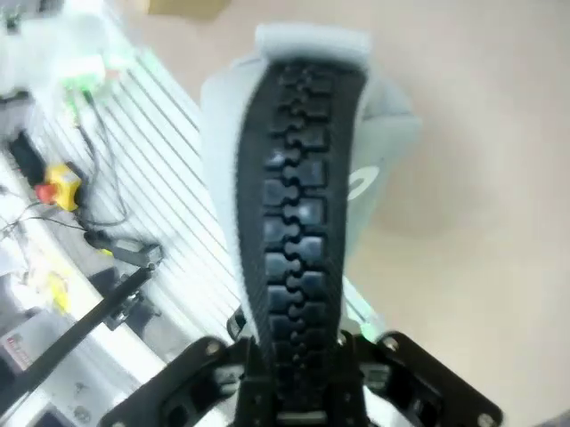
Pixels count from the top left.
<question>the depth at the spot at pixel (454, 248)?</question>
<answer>27.2cm</answer>
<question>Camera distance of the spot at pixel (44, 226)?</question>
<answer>56.4cm</answer>
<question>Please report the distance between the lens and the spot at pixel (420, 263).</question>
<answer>29.0cm</answer>
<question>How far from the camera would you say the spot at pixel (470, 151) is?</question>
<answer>23.3cm</answer>
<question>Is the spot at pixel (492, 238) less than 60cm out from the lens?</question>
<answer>yes</answer>
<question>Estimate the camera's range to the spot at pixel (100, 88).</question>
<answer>46.5cm</answer>
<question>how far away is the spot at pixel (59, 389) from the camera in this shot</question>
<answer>61.5cm</answer>
